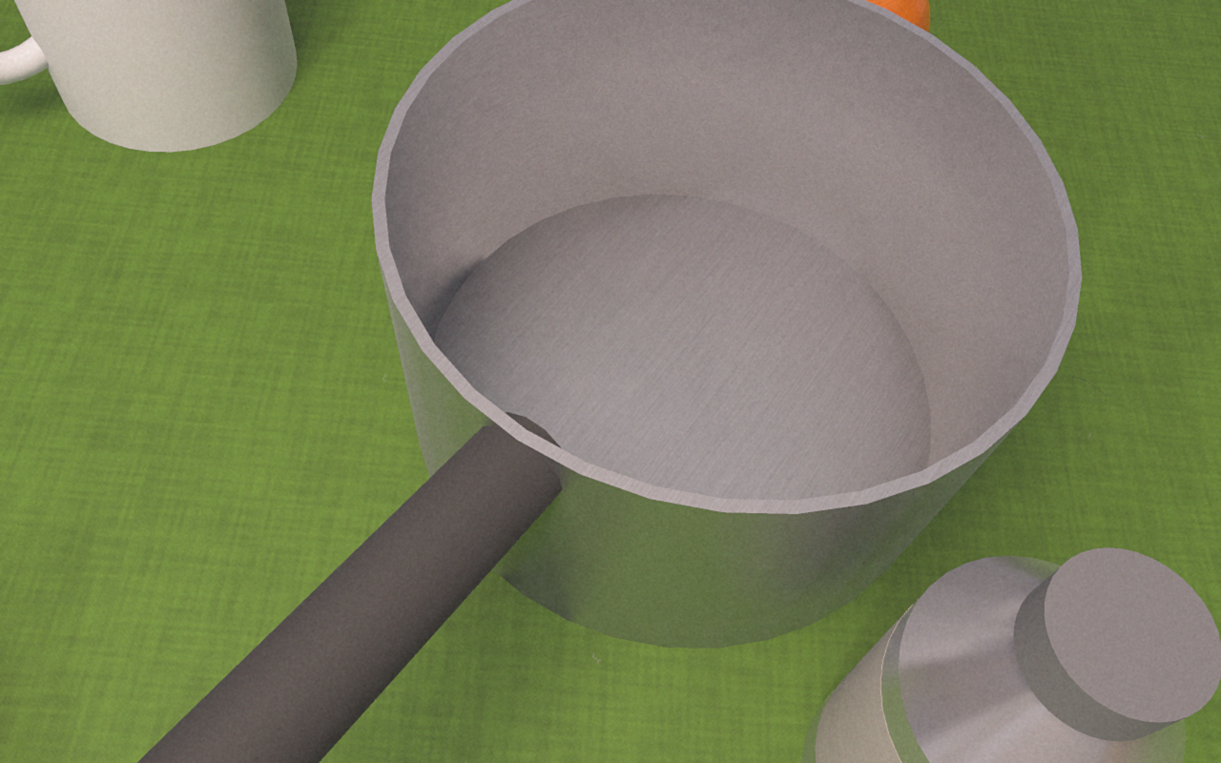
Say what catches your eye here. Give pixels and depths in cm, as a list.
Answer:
- bottle (1030, 669): 18.3 cm

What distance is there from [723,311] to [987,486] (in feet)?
0.33

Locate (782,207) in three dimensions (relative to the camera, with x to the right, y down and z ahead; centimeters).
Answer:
(6.0, -6.0, 36.6)

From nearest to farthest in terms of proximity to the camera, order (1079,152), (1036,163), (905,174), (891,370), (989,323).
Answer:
(1036,163) → (989,323) → (905,174) → (891,370) → (1079,152)

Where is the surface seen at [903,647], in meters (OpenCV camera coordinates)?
(0.058, 0.053, 0.210)

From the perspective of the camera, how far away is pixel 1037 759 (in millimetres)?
188

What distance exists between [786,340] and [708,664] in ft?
0.36

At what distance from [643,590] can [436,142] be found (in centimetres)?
13.1

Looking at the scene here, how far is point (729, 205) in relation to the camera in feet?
1.23

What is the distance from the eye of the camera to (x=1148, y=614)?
17.9 centimetres

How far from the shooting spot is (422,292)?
308mm

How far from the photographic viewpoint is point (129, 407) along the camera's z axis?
319 mm

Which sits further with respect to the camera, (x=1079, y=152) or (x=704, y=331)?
(x=1079, y=152)

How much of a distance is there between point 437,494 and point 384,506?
109 mm

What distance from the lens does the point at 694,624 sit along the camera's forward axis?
0.27 metres

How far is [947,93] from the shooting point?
0.29m

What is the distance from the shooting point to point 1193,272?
1.244 feet

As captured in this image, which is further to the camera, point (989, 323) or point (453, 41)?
point (989, 323)
